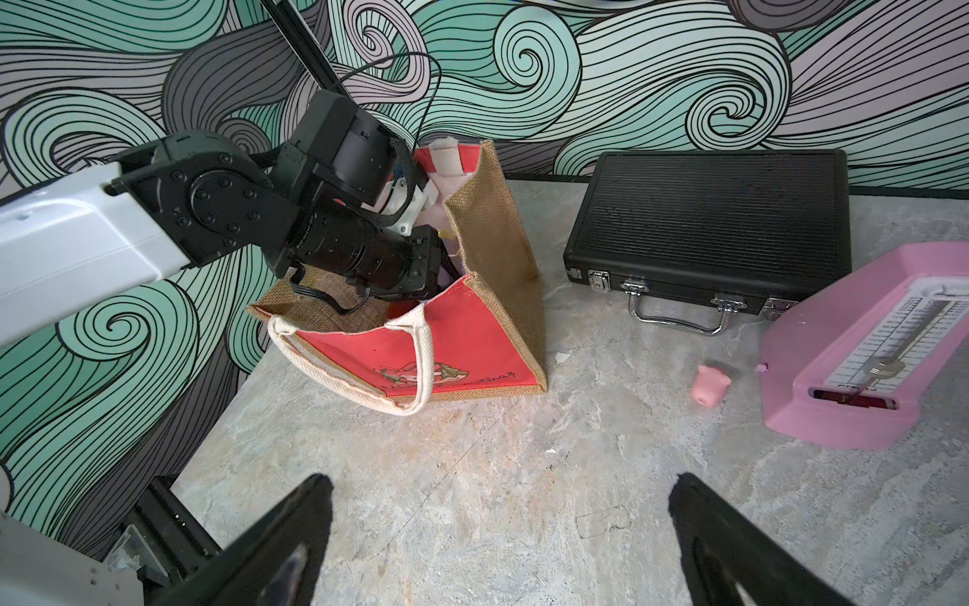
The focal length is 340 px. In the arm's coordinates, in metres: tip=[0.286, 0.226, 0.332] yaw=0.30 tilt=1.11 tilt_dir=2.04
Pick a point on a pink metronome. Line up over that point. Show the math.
Pink metronome: at (859, 346)
Spot straight below the gripper: (592, 543)
Gap right in the picture ≈ 0.222 m
Gap up in the picture ≈ 0.109 m
Picture right, in the arm's axes = (cos(yaw), sin(yaw)) = (cos(0.30), sin(0.30)) = (0.955, 0.296)
Picture up, in the arm's axes = (-sin(yaw), cos(yaw)) = (-0.296, 0.955)
Move = gap right × picture right + gap up × picture up = 0.222 × (0.955, 0.296) + 0.109 × (-0.296, 0.955) = (0.180, 0.170) m
New position = tip + move = (0.286, 0.226) + (0.180, 0.170) = (0.466, 0.396) m
Length of the move = √(0.180² + 0.170²) = 0.248 m
Lined up already (within 0.02 m)? 0.248 ≥ 0.02, so no
